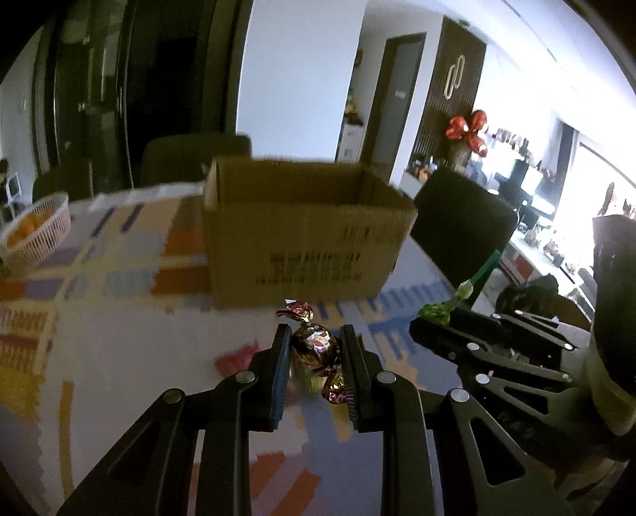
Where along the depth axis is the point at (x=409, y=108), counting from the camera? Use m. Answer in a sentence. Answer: The camera is 2.111 metres from the point at (x=409, y=108).
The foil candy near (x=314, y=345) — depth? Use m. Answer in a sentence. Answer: Its depth is about 0.111 metres.
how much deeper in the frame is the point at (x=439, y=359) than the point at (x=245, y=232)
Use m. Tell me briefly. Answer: Looks like 0.066 metres.
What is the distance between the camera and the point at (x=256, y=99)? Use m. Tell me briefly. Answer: Looks like 1.046 metres.
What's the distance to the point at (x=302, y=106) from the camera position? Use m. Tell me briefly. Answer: Depth: 1.136 metres.
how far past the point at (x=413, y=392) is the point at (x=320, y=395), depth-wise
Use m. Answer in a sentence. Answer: I'd say 0.169 metres.
